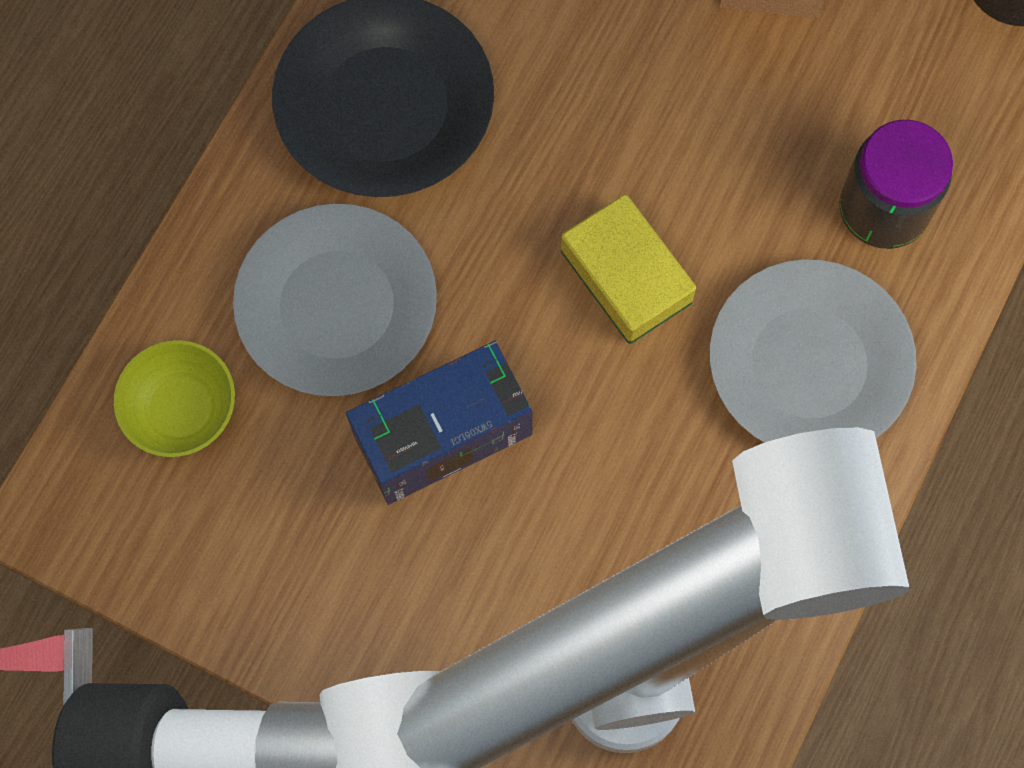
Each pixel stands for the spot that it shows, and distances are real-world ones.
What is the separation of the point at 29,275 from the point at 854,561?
1662 mm

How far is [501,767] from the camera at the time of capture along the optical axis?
4.694 feet

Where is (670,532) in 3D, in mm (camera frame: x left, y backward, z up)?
(-129, -1483, -121)

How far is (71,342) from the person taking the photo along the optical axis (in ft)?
7.476

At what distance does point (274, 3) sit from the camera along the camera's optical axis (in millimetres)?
2411

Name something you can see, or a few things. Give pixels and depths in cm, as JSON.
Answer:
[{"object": "plate", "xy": [334, 299], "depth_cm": 153.9}, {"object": "box", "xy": [441, 422], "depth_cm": 143.3}]

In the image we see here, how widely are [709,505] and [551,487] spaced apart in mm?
130

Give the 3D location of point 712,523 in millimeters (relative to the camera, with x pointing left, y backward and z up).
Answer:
(-99, -901, -69)

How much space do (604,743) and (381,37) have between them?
2.112 feet

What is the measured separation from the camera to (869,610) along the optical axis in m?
2.173

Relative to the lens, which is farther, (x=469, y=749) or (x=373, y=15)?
(x=373, y=15)

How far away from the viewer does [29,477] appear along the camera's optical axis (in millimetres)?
1501

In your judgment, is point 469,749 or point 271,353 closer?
point 469,749

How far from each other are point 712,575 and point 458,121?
77.7 centimetres

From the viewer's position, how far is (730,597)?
884 mm

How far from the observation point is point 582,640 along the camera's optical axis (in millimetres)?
915

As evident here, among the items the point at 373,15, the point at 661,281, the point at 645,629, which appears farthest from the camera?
the point at 373,15

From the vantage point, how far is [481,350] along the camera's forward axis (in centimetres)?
144.9
